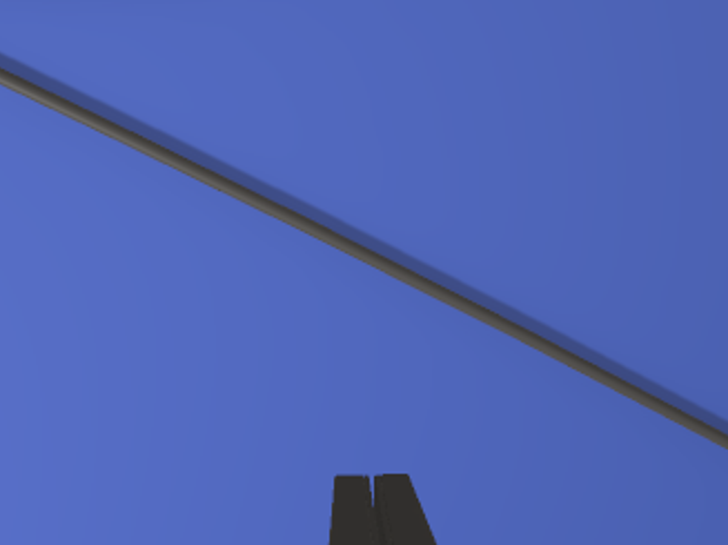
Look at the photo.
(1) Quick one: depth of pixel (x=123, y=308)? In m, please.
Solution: 0.221 meters.
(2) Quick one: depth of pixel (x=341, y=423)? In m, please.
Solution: 0.237 meters.
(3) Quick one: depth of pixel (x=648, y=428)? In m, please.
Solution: 0.245 meters.
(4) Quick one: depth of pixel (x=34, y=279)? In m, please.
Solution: 0.217 meters.
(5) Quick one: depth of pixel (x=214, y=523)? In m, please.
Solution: 0.244 meters.
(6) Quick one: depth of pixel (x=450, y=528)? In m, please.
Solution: 0.250 meters.
